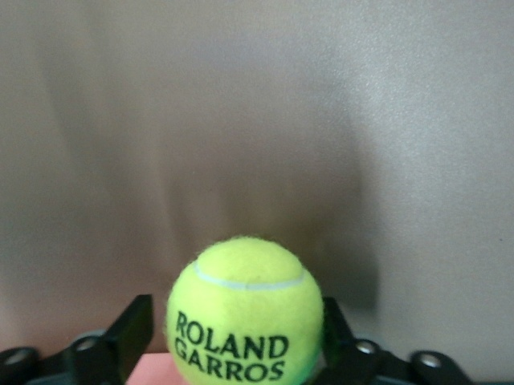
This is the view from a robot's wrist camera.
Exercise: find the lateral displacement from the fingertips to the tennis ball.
5 mm to the right
